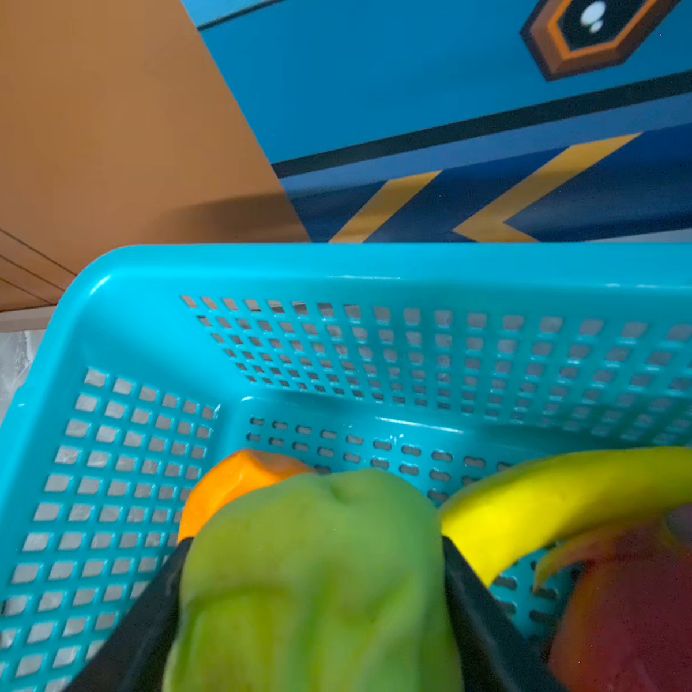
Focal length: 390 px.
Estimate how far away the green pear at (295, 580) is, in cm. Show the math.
True size ≈ 5.1 cm
Edges: (181, 580), (443, 580)
Apparent size = 443 - 181 = 262 px
Distance = focal length * true size / apparent size = 390 * 5.1 / 262 = 7.6 cm
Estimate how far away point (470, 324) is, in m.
0.14
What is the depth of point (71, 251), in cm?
28.4
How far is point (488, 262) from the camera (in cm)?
11.6
